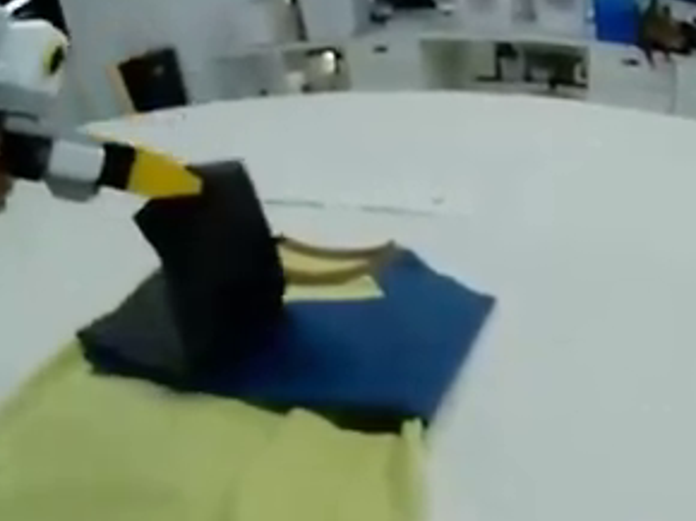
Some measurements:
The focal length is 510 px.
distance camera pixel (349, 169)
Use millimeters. 699
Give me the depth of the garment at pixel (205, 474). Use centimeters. 28.1
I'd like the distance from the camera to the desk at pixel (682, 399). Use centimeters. 28.1
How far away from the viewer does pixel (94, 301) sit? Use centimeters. 49.4
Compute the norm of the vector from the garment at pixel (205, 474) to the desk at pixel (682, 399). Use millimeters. 319
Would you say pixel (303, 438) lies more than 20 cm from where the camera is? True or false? true
